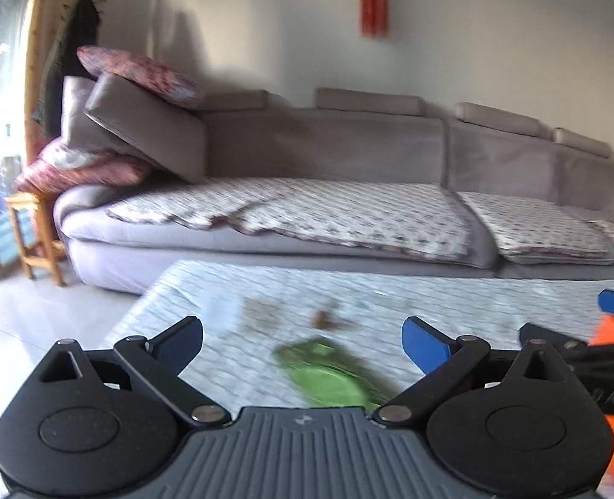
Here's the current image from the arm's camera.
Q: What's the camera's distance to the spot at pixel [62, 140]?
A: 76.3 centimeters
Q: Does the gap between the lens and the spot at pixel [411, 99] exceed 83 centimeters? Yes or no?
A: yes
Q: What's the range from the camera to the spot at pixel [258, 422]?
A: 5.8 centimeters
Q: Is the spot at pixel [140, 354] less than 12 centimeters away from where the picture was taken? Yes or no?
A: yes
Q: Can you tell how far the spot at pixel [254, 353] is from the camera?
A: 32.5 centimeters
